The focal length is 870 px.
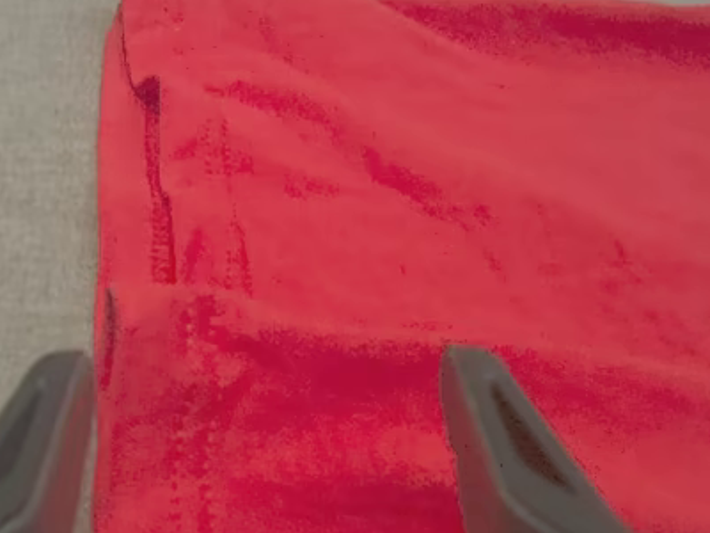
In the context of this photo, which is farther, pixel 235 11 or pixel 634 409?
pixel 235 11

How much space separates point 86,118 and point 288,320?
101mm

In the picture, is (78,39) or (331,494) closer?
(331,494)

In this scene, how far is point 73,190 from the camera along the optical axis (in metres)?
0.195

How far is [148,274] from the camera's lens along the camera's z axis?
17.4 cm

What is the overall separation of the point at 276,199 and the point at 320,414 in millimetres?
68

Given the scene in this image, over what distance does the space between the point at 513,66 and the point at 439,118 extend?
42 mm

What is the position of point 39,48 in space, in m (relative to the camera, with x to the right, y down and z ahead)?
(-0.090, -0.062, 0.245)

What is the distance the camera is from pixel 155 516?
133 mm

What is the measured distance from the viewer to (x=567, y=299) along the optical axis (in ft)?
0.635

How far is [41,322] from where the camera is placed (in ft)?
0.533

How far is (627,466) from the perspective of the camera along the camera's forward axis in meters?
0.154

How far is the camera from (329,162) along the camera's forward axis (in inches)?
8.54

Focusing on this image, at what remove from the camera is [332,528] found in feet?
0.458

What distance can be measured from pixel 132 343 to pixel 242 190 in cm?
6.3

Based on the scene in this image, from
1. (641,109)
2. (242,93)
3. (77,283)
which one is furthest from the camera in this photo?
(641,109)

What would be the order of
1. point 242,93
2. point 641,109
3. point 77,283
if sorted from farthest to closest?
point 641,109
point 242,93
point 77,283

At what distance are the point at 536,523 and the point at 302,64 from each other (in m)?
0.190

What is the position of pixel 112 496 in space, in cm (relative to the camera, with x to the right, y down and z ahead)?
(-3.8, 3.6, 13.3)

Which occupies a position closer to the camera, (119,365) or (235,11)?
(119,365)

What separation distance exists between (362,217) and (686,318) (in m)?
0.075

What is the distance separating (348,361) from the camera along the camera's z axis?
0.150 m

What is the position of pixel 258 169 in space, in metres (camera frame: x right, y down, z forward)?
(-0.023, -0.023, 0.207)
